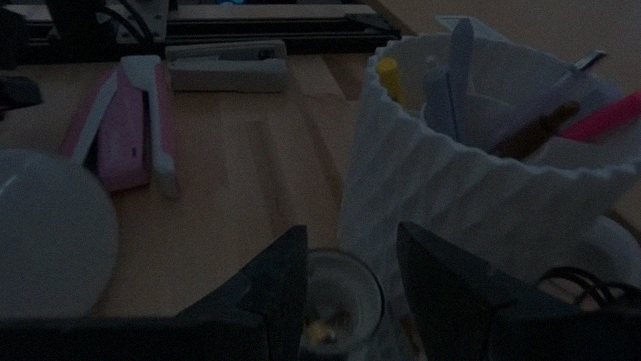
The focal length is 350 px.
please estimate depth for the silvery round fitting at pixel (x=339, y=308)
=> About 13.0 cm.
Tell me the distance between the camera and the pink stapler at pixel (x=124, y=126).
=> About 26.0 cm.
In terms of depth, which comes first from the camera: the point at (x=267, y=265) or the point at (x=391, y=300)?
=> The point at (x=267, y=265).
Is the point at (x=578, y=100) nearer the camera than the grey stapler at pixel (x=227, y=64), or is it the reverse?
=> The point at (x=578, y=100).
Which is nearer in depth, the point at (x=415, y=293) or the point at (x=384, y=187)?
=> The point at (x=415, y=293).
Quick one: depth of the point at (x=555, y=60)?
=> About 17.5 cm.
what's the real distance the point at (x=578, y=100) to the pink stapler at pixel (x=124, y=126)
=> About 28.2 cm.
